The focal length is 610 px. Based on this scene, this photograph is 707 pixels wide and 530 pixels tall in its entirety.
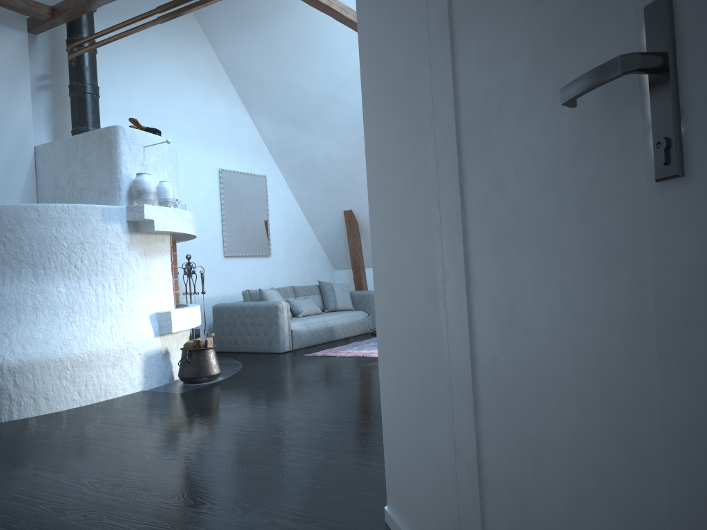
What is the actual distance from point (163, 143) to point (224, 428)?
10.6 ft

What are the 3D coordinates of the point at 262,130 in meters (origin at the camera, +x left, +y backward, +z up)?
(1.33, -9.00, 1.98)

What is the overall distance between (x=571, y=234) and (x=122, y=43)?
7277 millimetres

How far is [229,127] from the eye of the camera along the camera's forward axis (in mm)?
8532

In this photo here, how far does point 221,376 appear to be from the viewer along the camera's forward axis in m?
5.78

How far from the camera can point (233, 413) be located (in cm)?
414

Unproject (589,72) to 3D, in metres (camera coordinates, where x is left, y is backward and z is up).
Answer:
(-0.30, -0.77, 0.24)

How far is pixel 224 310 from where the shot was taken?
7612 millimetres

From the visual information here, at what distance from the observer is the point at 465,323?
1379 millimetres

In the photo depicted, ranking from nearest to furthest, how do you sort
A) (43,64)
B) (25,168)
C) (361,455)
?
(361,455) < (25,168) < (43,64)

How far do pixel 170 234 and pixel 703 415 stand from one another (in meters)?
5.55

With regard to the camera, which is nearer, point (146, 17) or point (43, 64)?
point (146, 17)

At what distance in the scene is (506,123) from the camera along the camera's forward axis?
3.76 feet

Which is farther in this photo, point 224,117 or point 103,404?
point 224,117

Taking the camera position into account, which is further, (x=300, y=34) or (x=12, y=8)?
(x=300, y=34)

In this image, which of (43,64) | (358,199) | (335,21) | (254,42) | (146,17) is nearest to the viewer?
(146,17)

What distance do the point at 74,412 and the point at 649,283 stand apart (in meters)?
4.55

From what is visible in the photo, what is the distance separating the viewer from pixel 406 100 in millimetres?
1730

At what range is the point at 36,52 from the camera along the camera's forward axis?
618cm

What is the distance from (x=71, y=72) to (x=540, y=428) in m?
6.31

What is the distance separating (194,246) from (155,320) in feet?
8.12

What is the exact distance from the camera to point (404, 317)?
1.87 metres

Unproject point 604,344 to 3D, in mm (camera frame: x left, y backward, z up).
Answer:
(-363, -886, -115)
